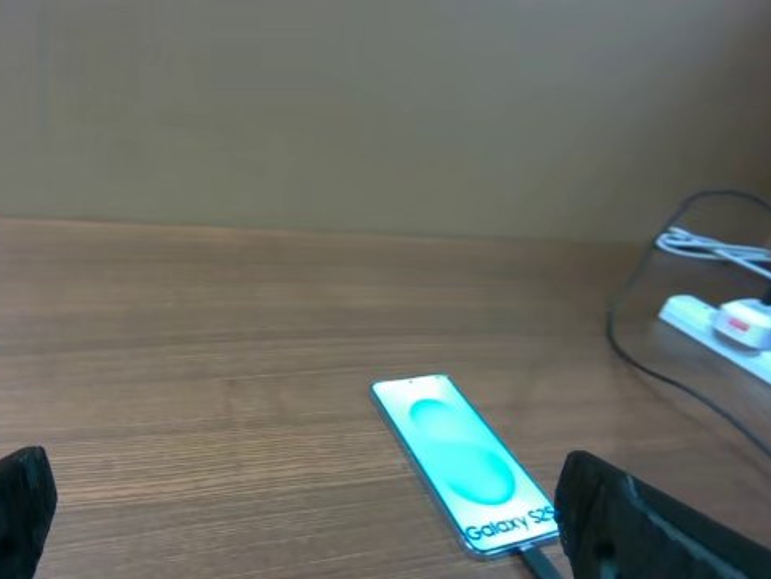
* **distance camera to the phone located at [493, 500]:** 314 mm
* **the phone located at [493, 500] end-to-end length:** 140 mm
